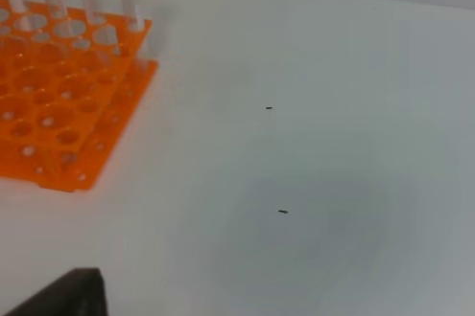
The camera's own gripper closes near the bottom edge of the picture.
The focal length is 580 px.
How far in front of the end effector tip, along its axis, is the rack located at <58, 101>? roughly 35.8 centimetres
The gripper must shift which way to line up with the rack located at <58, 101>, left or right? left
